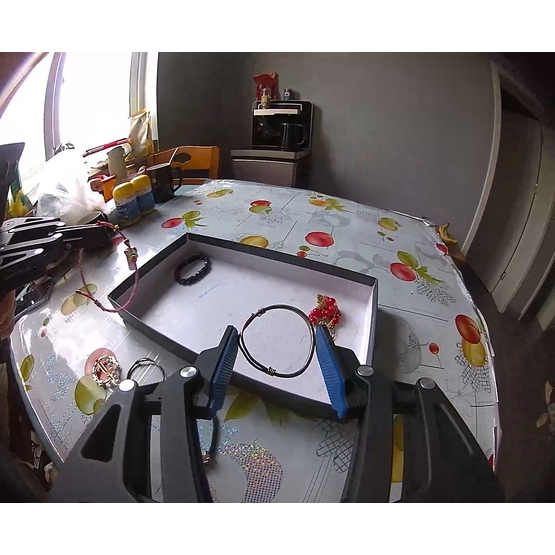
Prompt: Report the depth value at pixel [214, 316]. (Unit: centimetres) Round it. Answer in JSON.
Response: {"answer_cm": 24}

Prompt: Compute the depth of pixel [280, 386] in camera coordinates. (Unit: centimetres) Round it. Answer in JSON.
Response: {"answer_cm": 18}

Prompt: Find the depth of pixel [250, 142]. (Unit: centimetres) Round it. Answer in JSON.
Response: {"answer_cm": 129}

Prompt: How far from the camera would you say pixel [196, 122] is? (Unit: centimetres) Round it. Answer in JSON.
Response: {"answer_cm": 105}

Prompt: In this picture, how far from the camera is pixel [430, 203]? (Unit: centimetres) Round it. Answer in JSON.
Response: {"answer_cm": 108}

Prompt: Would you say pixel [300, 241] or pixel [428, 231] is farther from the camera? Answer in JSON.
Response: {"answer": "pixel [428, 231]"}

